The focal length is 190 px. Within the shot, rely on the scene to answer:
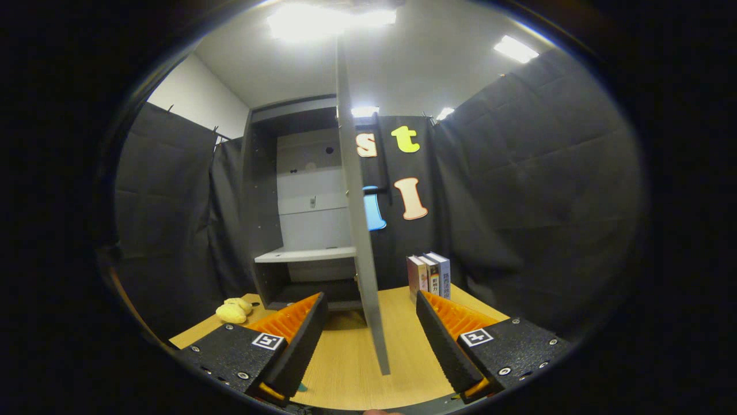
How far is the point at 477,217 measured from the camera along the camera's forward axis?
96.7 cm

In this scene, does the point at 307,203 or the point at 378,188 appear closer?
the point at 307,203

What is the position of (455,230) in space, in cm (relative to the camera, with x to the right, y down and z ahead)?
(49.4, 10.5, 105.7)

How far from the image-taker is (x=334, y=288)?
0.648m

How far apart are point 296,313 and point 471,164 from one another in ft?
3.778

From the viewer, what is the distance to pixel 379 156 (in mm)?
1125

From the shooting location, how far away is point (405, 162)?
114.4 centimetres

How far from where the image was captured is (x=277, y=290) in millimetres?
599

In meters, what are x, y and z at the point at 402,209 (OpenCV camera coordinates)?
(0.172, -0.037, 1.099)

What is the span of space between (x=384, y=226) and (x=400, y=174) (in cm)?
37.8

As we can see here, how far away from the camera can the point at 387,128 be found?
1.166 m

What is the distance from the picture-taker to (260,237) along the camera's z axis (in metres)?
0.573

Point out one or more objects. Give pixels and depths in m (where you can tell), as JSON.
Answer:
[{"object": "cabinet", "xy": [270, 219], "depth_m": 0.679}, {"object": "wooden worktop", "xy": [345, 369]}, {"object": "soft yellow toy", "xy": [233, 311], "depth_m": 0.466}]

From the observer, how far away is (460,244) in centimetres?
102.7

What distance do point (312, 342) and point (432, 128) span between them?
4.776 feet

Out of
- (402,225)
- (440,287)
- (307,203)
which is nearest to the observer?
(440,287)

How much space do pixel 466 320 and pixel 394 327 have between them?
534mm

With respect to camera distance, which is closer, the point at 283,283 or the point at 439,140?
the point at 283,283
